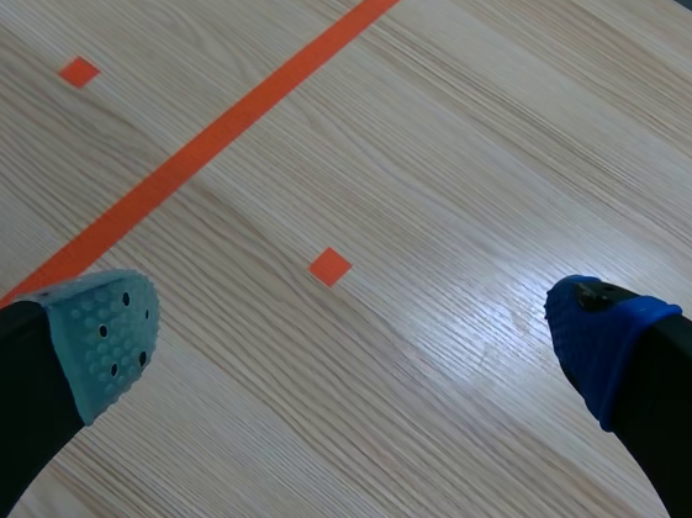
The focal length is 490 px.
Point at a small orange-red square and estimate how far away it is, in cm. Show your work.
Position in the image: (331, 264)
Edge pixels: (318, 278), (340, 256)
Size in the image = sqrt((340 - 318)**2 + (278 - 256)**2) = 31 px
Actual size ~ 1.9 cm
Depth = focal length * actual size / size in the image = 490 * 1.9 / 31 = 30.0 cm
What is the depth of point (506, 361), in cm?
29.9
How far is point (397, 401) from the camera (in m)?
0.281
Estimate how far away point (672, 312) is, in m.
0.085
